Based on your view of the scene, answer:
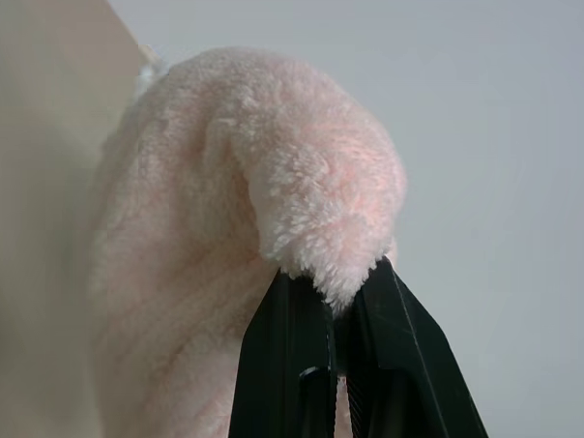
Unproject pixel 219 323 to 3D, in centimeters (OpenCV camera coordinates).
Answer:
(-1.7, 2.5, 9.1)

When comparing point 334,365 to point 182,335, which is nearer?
point 334,365

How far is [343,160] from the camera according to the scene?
0.238 feet

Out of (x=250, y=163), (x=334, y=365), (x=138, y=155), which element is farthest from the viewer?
(x=138, y=155)

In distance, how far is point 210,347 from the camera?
9.0 cm

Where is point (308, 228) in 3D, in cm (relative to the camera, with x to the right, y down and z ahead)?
(0.3, 0.2, 6.6)

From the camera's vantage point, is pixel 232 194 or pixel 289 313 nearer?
pixel 289 313

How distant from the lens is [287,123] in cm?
7.8

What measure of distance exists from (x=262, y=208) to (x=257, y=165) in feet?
0.034

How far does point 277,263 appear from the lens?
0.069m

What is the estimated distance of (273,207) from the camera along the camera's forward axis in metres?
0.069

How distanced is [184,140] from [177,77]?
1.8 cm

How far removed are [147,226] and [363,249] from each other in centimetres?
7.1

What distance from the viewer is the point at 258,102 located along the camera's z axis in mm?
84

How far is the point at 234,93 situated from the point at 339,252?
0.155 ft

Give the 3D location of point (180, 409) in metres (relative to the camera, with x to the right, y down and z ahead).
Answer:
(-0.026, 0.045, 0.089)

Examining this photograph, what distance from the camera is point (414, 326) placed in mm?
65

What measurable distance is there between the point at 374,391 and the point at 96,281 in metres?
0.088

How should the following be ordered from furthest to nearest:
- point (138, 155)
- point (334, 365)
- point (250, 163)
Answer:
point (138, 155), point (250, 163), point (334, 365)

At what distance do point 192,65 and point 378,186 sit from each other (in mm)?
66

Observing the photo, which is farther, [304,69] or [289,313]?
[304,69]

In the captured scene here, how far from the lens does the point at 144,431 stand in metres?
0.094

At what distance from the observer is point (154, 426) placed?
0.302ft
